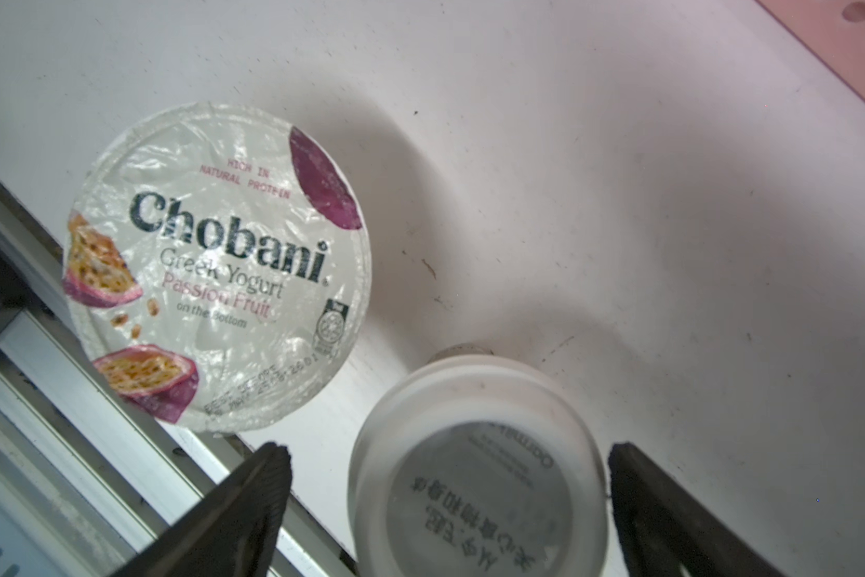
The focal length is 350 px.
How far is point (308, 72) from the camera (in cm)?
15.5
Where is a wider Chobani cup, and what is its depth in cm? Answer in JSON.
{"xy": [218, 266], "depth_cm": 10.9}
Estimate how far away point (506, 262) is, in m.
0.159
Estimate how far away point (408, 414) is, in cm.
8.5
